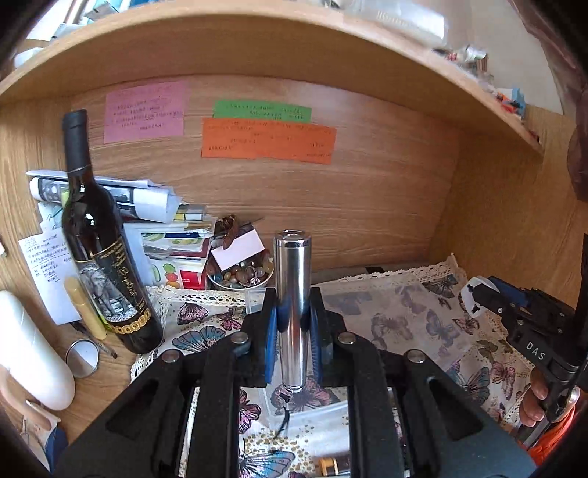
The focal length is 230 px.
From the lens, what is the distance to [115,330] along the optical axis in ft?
0.621

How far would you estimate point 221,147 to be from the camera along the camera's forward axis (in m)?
0.308

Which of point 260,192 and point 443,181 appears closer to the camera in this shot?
point 260,192

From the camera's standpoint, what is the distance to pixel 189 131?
28.2 centimetres

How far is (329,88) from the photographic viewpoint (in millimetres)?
290

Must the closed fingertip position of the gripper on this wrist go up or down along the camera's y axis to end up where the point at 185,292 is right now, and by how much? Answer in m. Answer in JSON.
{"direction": "down", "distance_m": 0.039}

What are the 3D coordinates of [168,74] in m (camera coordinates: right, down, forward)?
(-0.173, -0.223, 0.213)

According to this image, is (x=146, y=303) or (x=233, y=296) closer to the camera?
(x=146, y=303)

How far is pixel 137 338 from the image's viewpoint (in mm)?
209

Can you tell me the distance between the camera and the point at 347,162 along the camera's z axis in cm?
36.4

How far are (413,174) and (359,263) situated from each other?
223 millimetres

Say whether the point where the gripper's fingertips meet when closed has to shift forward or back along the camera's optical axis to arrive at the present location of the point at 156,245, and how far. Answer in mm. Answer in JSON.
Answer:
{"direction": "forward", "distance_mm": 99}

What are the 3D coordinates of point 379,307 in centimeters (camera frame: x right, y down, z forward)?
(14.4, 12.0, 35.4)

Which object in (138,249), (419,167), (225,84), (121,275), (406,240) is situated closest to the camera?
(121,275)

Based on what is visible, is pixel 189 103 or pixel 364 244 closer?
pixel 189 103

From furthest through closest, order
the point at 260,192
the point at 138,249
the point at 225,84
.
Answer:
1. the point at 260,192
2. the point at 225,84
3. the point at 138,249

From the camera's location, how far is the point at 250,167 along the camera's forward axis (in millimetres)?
335

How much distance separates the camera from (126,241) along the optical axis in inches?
7.55

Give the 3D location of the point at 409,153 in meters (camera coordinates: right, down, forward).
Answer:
(0.224, -0.163, 0.376)

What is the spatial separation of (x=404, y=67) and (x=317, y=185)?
25.7 centimetres

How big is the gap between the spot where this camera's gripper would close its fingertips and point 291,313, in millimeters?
27

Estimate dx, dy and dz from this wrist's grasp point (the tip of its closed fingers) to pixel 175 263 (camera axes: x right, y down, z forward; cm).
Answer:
(-15.1, -0.2, 12.6)

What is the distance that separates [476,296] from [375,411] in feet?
0.636

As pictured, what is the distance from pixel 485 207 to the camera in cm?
33.8

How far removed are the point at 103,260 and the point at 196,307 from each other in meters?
0.156

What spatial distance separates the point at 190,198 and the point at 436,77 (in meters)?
0.360

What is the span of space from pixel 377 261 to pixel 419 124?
0.314 meters
